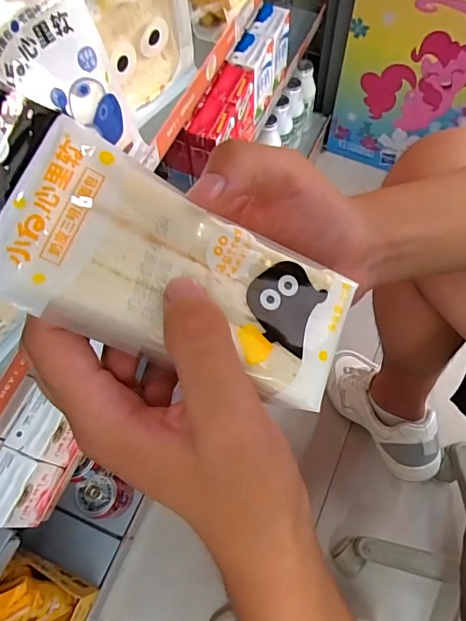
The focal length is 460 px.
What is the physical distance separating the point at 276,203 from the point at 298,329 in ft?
0.217

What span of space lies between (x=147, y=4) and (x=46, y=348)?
37.0 centimetres

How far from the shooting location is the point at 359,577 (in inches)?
29.45

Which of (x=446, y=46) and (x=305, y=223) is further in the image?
(x=446, y=46)

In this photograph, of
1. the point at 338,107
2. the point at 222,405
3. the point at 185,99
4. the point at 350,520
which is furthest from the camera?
the point at 338,107

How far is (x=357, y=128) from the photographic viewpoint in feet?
3.443

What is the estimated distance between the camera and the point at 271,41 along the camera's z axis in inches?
26.39

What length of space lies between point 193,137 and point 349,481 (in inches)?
24.26

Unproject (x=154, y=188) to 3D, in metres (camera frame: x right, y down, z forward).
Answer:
(-0.030, -0.046, 0.181)

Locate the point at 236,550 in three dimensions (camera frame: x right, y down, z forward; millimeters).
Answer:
(1, 94, 177)

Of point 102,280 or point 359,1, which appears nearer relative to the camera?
point 102,280

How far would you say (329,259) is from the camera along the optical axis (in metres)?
0.240

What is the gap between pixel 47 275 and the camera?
0.166 m

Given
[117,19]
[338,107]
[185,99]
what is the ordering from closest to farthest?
[117,19]
[185,99]
[338,107]

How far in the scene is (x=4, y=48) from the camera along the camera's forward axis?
1.019ft

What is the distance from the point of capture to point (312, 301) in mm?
191

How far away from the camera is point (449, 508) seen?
2.559 ft

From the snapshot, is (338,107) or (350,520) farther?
(338,107)

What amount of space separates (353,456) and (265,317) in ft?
2.358

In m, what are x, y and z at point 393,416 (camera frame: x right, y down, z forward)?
(0.246, 0.163, 0.693)

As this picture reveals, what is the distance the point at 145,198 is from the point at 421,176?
288mm

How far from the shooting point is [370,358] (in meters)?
0.851

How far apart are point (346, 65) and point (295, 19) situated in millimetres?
138
